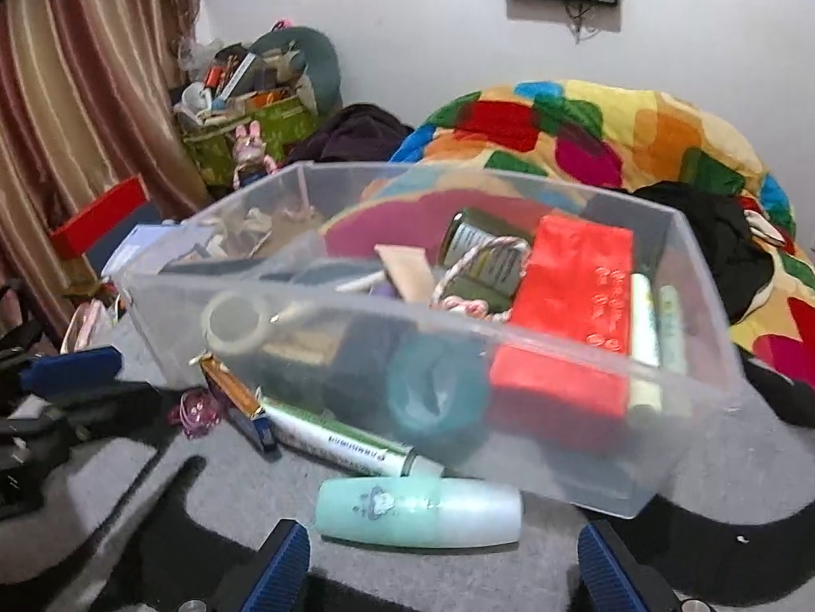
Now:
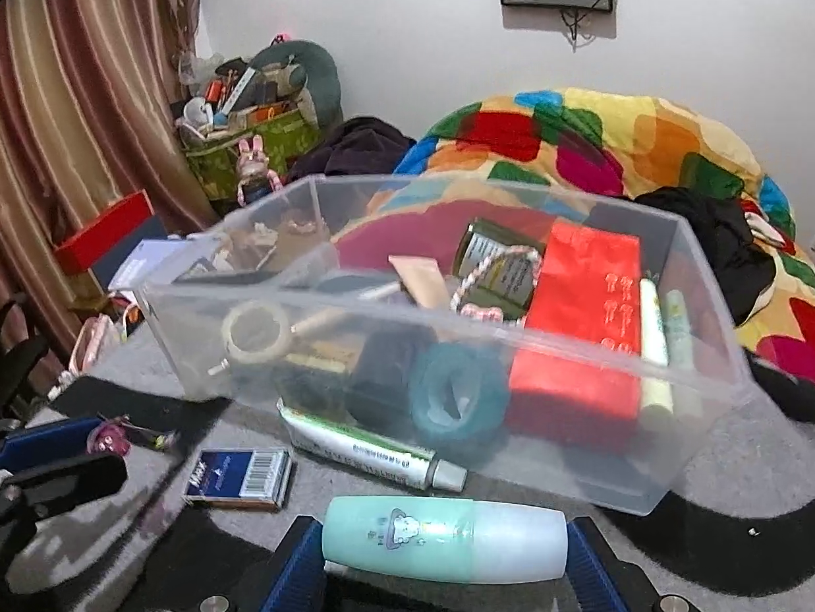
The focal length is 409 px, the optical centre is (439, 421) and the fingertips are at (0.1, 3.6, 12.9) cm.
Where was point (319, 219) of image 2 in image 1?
[308, 207]
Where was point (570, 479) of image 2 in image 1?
[551, 479]
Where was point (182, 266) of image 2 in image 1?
[170, 253]
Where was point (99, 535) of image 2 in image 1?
[79, 526]
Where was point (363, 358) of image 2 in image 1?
[341, 349]
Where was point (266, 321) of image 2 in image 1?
[245, 311]
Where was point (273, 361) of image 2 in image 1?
[251, 351]
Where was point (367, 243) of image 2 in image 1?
[356, 231]
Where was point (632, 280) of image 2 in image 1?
[624, 274]
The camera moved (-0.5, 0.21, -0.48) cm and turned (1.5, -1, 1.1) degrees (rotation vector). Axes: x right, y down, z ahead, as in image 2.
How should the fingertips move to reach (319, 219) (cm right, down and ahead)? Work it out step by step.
Match in image 1: (308, 207)
Lens distortion: too large to triangulate
Depth by eye ≈ 26.9 cm
Right of the camera ≈ -9.0 cm
Down from the camera ≈ -15.1 cm
From the fingertips = (right, down, depth) - fingertips = (-9.0, -15.1, 26.9) - (0.1, 3.6, 12.9) = (-9.1, -18.7, 14.0) cm
If I closed now, would that point be between the fingertips? no
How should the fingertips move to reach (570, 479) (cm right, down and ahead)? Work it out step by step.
Match in image 1: (551, 479)
Lens distortion: small
Corrected for the turn = (551, 479) rotated by (-1.5, 1, -1.1) degrees = (560, 488)
Parallax in x = 560 - 570 = -10 px
Pixels from centre = 560 - 439 = 121 px
Depth = (focal length × move right - pixels from centre × move ahead) / parallax = (409 × (-0.5) - 121 × (-0.48)) / (-10) = (-204.5 - (-58.08)) / (-10) = -146.42 / (-10) = 14.6 cm
Right of the camera ≈ 4.9 cm
Down from the camera ≈ 2.2 cm
From the fingertips = (right, down, depth) - fingertips = (4.9, 2.2, 14.6) - (0.1, 3.6, 12.9) = (4.8, -1.4, 1.7) cm
If I closed now, would that point be between the fingertips? no
